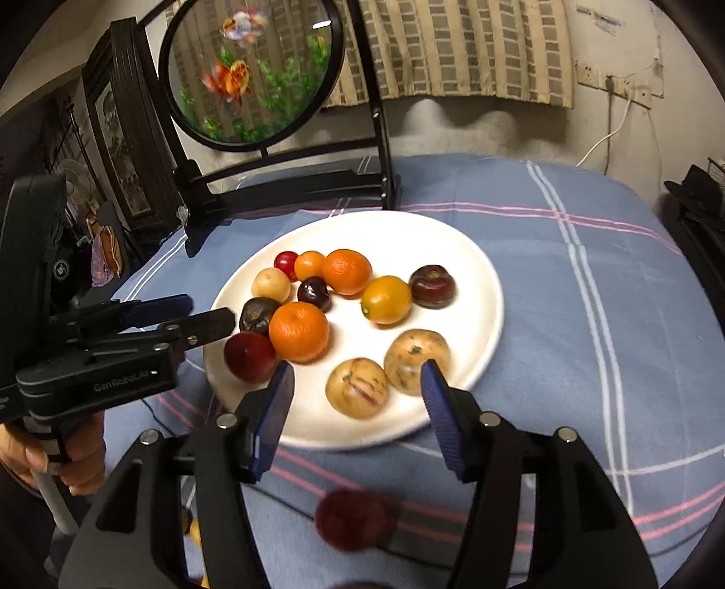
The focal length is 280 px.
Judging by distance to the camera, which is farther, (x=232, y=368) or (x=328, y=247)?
(x=328, y=247)

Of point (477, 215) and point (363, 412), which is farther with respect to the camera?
point (477, 215)

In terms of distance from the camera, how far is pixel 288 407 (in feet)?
0.352

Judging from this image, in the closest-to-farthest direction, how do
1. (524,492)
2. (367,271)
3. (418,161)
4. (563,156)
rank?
(524,492) < (367,271) < (418,161) < (563,156)

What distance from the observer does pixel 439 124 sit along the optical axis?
0.789 meters

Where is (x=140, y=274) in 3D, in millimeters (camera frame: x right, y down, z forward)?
(-393, -39, 387)

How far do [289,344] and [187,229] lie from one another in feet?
1.163

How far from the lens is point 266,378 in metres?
0.202

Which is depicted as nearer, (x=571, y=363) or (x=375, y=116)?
(x=571, y=363)

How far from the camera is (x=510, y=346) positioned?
185 millimetres

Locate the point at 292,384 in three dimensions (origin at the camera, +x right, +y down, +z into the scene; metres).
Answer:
(-0.029, 0.039, 0.116)

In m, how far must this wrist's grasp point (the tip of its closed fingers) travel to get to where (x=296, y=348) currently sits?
0.084

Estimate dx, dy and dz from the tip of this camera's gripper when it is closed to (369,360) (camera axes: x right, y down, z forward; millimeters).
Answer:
(6, 4, 43)

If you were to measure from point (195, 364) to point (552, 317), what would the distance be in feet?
1.085

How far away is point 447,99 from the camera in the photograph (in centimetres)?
71.1

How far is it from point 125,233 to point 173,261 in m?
1.687

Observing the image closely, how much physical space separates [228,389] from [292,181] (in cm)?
30.8

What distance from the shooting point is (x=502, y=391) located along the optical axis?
0.539 feet

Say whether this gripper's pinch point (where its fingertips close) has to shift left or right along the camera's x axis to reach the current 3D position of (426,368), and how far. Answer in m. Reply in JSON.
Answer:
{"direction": "right", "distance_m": 0.027}

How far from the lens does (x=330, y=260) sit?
243 mm

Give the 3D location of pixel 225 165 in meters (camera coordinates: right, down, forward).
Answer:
(-0.655, -0.641, 1.146)

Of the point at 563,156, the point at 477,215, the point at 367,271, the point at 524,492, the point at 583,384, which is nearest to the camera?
the point at 524,492

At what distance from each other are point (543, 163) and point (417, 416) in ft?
1.548

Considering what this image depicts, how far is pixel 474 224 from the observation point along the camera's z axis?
29.3cm

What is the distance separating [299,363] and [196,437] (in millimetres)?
153

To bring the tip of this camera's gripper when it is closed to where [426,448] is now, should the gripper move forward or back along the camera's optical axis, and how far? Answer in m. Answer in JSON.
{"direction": "forward", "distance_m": 0.024}

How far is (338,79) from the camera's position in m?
0.638
